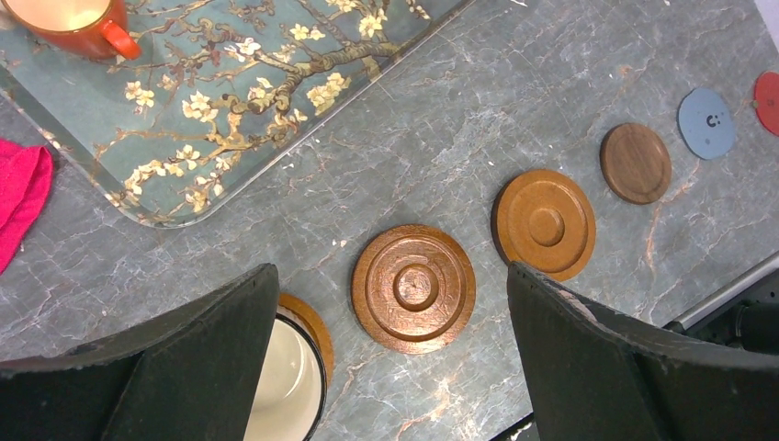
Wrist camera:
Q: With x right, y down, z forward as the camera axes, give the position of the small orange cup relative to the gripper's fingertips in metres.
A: (-0.200, -0.145, 0.104)
